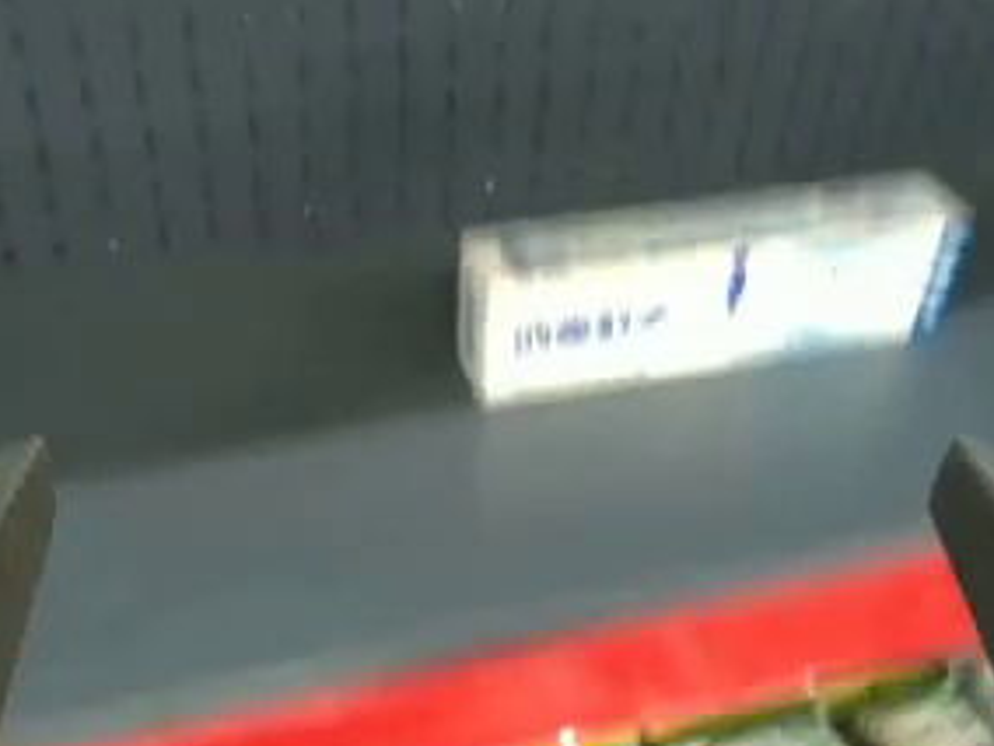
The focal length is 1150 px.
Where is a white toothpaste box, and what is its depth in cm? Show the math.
Position in the image: (663, 292)
Edges: (703, 201), (724, 364)
Size in the image = sqrt((724 - 703)^2 + (364 - 201)^2) = 164 px
Physical size ≈ 7.1 cm
Distance from the camera = focal length * physical size / size in the image = 1150 * 7.1 / 164 = 49.8 cm
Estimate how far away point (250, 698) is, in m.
0.369
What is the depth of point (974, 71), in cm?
66.2
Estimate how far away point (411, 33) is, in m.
0.557
